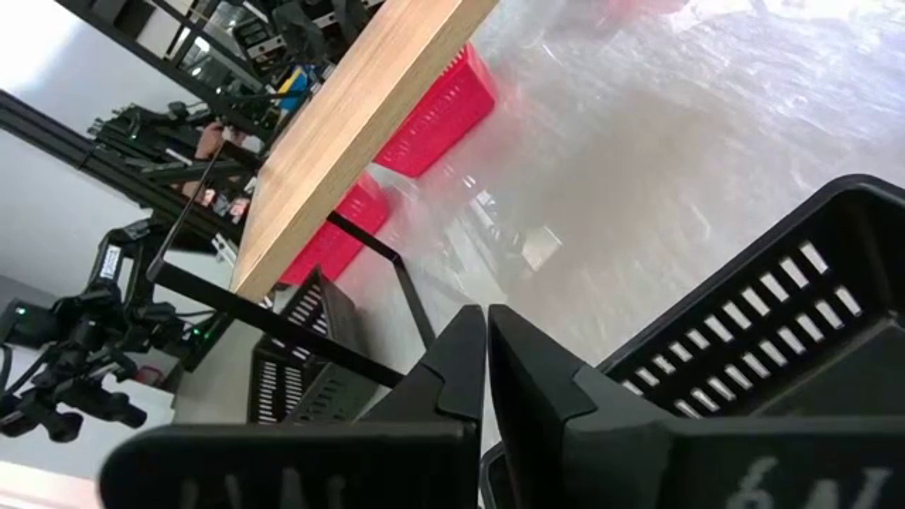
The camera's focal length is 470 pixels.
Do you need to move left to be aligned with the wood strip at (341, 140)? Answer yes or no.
yes
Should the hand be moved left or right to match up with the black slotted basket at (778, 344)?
right
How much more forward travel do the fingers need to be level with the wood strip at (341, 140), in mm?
107
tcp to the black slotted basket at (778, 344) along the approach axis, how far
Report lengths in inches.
2.2
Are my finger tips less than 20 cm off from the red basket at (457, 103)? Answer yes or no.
no
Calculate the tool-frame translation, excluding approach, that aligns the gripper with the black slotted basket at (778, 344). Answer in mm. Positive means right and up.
108, -35
